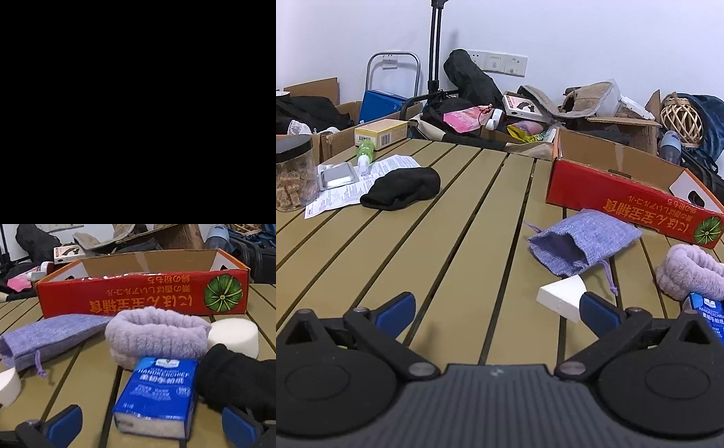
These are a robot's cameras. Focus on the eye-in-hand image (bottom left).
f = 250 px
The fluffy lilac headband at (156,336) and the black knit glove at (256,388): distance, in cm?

9.6cm

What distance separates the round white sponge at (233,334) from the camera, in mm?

229mm

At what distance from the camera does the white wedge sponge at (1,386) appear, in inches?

8.5in

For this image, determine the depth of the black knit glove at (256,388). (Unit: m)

0.157m

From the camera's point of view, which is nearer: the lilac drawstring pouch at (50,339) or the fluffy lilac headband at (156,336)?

the fluffy lilac headband

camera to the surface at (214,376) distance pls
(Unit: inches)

7.0in

